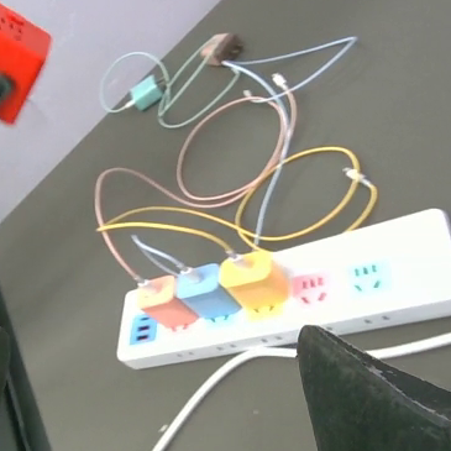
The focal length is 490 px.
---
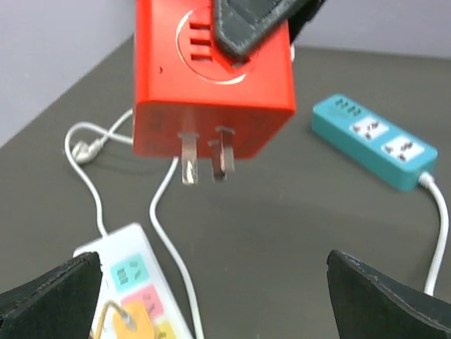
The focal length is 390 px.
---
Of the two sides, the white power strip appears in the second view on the left.
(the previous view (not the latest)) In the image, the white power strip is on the right.
